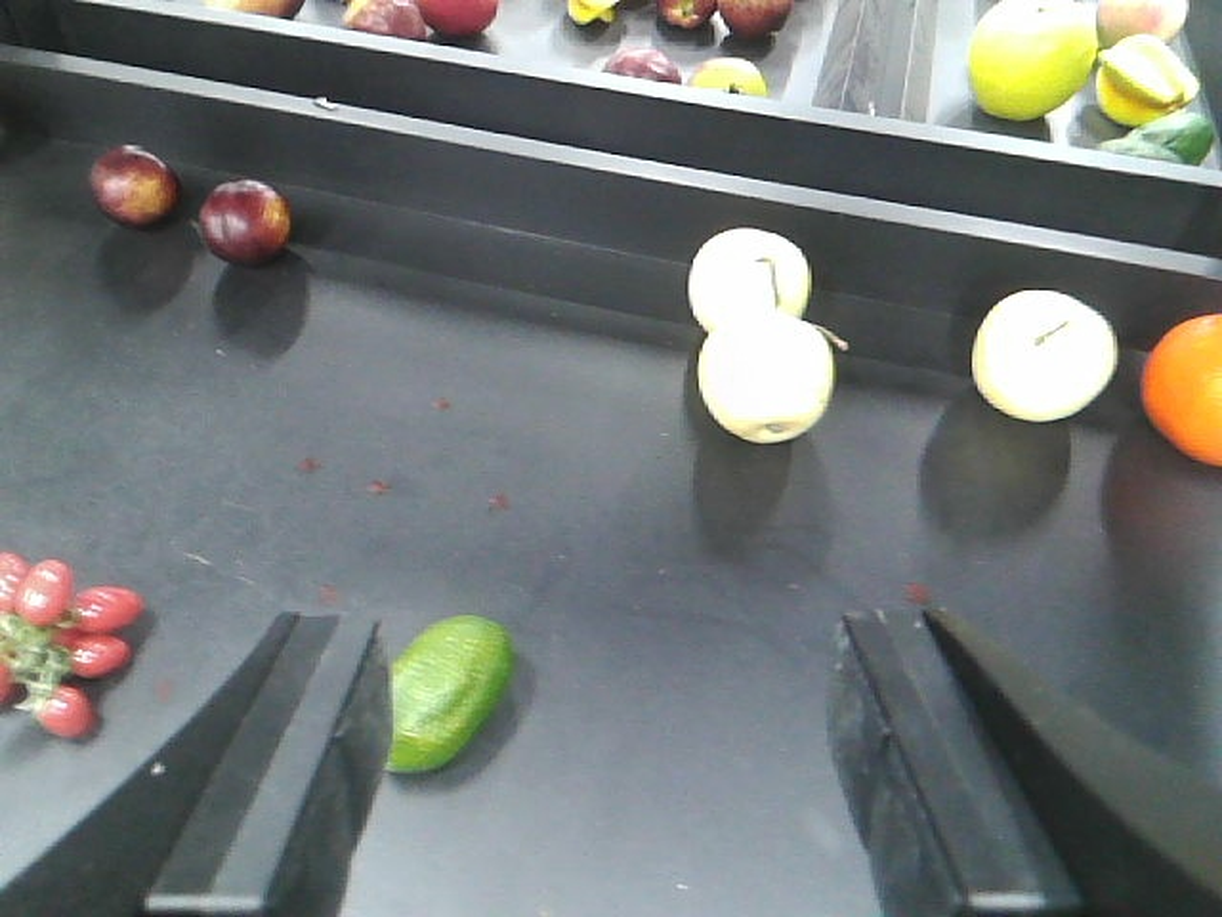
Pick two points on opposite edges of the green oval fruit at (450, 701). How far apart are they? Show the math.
Physical span: about 6.8 cm
Edge pixels: (447, 763), (456, 615)
Span in the image = sqrt((456 - 447)^2 + (763 - 615)^2) = 148 px
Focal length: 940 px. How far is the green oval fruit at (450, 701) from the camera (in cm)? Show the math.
Distance = focal length * physical span / span in the image = 940 * 6.8 / 148 = 43.2 cm
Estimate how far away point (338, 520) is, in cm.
56.2
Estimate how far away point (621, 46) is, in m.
1.00
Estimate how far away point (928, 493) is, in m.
0.59
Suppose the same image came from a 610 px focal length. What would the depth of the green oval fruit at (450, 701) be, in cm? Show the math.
Distance = focal length * physical span / span in the image = 610 * 6.8 / 148 = 28.0 cm
